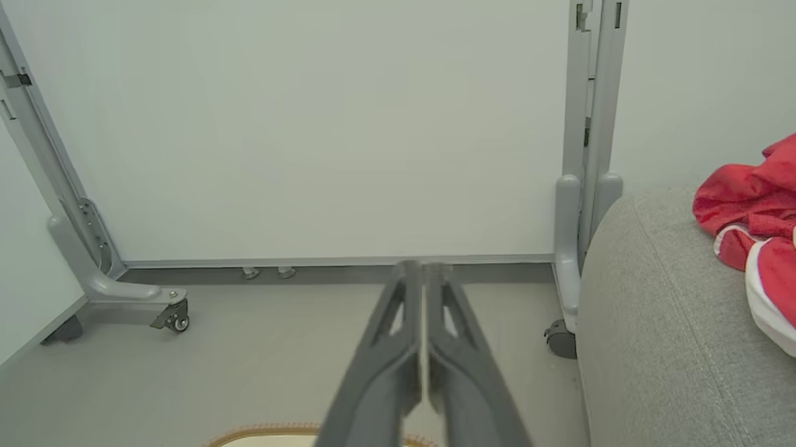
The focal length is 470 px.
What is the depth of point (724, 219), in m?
0.376
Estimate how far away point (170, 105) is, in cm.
84.4
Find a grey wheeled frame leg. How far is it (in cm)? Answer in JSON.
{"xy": [105, 291], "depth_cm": 92.0}
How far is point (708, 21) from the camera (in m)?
0.654
